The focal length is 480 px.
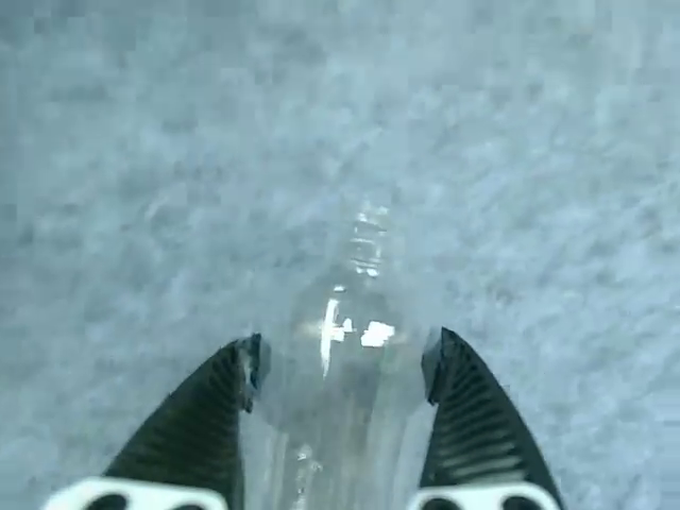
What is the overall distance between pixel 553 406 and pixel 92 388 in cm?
13.3

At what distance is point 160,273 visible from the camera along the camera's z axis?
0.126m

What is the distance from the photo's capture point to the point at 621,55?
110 millimetres

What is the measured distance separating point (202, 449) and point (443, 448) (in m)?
0.043

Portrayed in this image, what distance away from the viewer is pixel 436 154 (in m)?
0.117

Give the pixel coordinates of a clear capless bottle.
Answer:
(356,319)

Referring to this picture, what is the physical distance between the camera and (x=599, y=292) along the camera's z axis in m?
0.130

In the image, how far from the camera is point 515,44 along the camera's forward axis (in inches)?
4.30

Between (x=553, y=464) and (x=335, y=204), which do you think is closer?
(x=335, y=204)

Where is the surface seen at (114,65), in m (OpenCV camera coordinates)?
(-0.054, -0.043, 0.109)

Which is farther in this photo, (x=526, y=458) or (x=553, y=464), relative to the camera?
(x=553, y=464)

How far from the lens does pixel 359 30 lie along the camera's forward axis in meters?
0.108

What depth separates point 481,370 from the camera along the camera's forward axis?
106mm

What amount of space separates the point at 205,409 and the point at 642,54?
0.123 m

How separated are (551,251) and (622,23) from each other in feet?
0.180

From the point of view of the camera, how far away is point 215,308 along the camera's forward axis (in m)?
0.130

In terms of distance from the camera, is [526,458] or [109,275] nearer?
[526,458]

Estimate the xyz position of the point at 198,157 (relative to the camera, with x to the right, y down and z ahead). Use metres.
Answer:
(-0.037, -0.024, 0.116)
